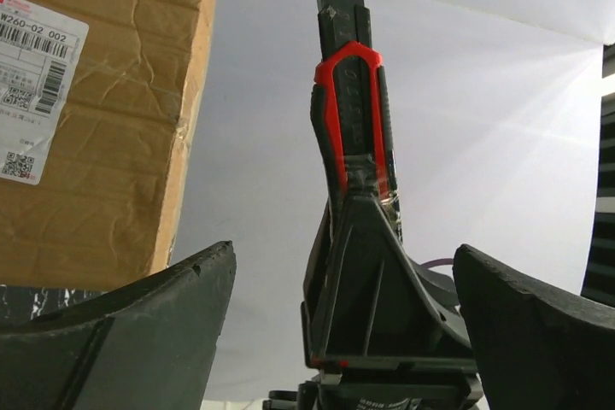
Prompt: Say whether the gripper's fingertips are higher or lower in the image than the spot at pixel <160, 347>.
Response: Higher.

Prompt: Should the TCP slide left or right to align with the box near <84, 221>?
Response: Left.

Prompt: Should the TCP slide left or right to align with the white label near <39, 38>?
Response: Left.

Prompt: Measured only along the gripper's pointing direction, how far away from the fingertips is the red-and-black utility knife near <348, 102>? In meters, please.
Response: 0.042 meters.

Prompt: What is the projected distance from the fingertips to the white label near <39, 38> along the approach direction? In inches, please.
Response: 7.1 inches.

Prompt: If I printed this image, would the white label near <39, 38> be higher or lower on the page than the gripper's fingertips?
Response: Higher.

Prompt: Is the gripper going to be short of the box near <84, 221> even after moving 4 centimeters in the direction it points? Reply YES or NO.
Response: YES.

